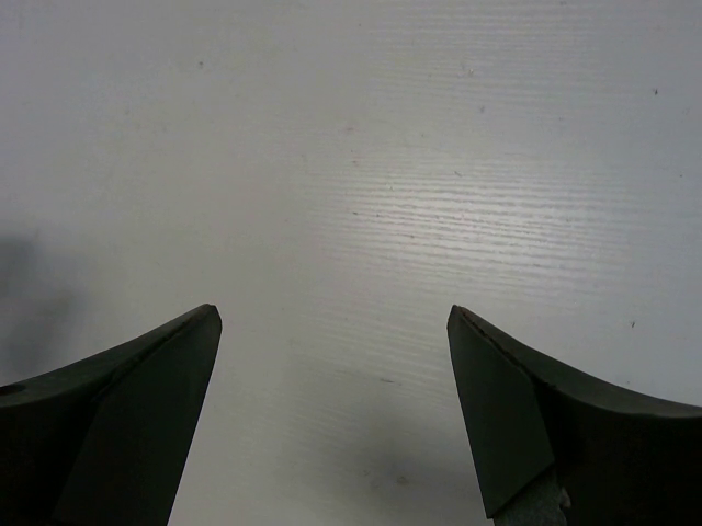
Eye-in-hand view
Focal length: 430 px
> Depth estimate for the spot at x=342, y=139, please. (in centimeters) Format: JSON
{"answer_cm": 26.0}
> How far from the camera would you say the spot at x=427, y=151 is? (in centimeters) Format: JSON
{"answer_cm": 24.2}
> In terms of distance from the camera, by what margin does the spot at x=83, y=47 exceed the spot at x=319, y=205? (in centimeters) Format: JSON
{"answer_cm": 8.4}
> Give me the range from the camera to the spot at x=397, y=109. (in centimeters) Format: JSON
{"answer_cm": 25.1}
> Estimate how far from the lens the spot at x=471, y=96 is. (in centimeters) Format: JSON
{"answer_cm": 23.7}
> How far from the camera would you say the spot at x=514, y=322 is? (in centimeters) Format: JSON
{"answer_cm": 21.8}
